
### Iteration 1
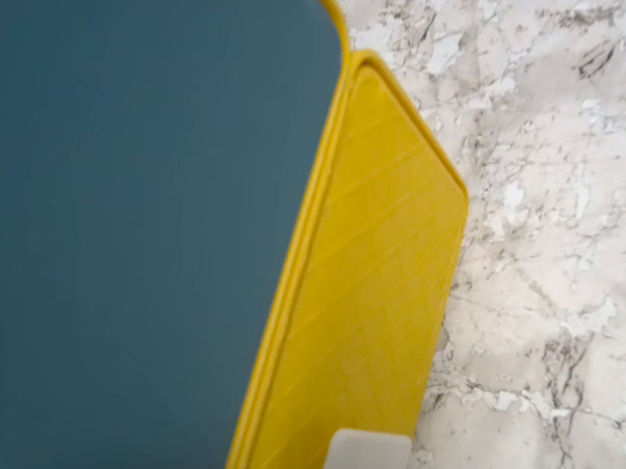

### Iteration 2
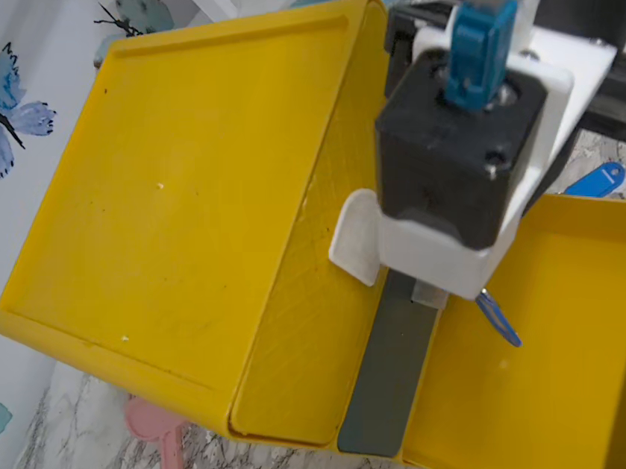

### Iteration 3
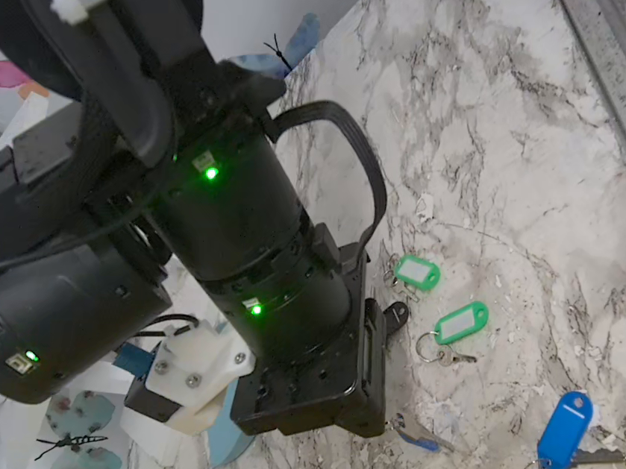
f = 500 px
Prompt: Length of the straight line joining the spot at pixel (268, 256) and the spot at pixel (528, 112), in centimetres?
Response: 27.0

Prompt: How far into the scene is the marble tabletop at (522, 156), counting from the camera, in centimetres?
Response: 36.9

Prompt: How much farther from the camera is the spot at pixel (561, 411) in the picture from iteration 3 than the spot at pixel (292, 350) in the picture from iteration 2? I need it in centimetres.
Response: 7.1

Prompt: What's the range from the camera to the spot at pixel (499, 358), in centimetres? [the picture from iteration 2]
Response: 34.5

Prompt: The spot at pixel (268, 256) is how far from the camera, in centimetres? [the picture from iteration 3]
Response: 20.5

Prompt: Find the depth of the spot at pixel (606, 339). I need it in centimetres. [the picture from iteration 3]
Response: 27.8

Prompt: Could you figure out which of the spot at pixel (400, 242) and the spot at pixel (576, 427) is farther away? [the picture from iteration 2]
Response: spot at pixel (576, 427)

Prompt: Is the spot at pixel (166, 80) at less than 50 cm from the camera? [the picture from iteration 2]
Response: Yes.

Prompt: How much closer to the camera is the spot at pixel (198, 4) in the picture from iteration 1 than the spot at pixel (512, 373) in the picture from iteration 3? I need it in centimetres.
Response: 23.8

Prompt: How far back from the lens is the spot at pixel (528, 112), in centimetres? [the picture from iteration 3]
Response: 37.8

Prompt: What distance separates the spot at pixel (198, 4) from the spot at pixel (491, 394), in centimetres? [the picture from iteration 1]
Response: 11.8

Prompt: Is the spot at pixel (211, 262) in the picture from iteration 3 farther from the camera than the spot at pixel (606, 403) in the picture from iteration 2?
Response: No.

